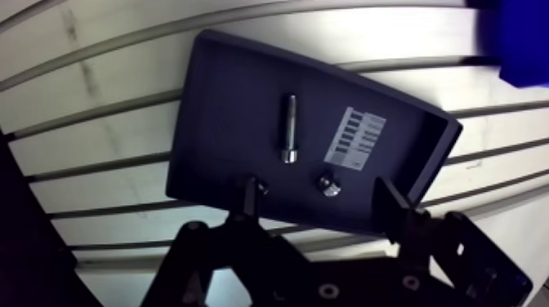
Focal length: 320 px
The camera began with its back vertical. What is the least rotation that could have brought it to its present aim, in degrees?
59 deg
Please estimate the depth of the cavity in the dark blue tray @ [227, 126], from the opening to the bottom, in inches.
0.9 inches
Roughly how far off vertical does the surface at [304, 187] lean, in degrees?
88 deg
